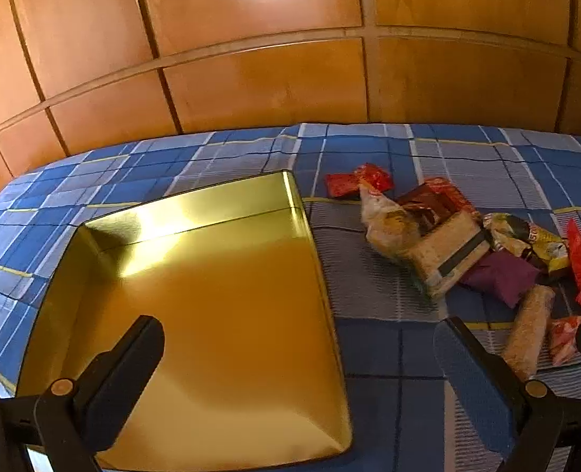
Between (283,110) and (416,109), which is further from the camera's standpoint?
(283,110)

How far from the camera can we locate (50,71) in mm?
532

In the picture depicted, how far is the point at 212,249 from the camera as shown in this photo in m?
0.34

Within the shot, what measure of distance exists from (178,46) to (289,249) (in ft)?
1.44

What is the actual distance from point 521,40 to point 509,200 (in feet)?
1.01

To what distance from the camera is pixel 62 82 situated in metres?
0.55

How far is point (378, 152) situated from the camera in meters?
0.43

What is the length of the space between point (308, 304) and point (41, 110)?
2.722 ft

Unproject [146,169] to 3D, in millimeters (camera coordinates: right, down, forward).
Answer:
(-251, -113, 515)

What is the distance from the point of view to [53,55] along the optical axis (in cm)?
50.3

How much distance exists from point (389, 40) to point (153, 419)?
1.890 ft

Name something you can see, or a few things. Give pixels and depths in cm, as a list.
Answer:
- empty gold tin box [222,308]: 28.8 cm

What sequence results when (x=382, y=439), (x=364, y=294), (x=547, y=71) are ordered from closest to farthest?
1. (x=382, y=439)
2. (x=364, y=294)
3. (x=547, y=71)

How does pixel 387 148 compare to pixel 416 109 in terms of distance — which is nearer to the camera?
pixel 387 148

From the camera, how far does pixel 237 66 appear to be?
50.7 centimetres

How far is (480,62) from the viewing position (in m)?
0.42

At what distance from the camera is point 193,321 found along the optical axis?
0.923 feet

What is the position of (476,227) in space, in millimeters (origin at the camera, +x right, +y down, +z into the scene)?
(178, -6, 276)
